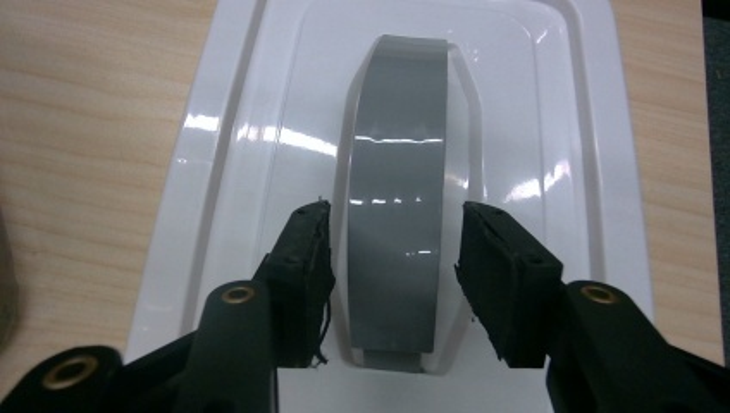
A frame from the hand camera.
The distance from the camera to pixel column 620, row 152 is 15.2 cm.
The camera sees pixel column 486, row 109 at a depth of 15.6 cm.
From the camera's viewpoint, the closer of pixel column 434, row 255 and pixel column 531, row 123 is pixel column 434, row 255.
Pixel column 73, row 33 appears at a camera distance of 15.9 cm.
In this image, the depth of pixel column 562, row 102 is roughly 15.8 cm.
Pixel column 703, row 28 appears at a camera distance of 17.5 cm.
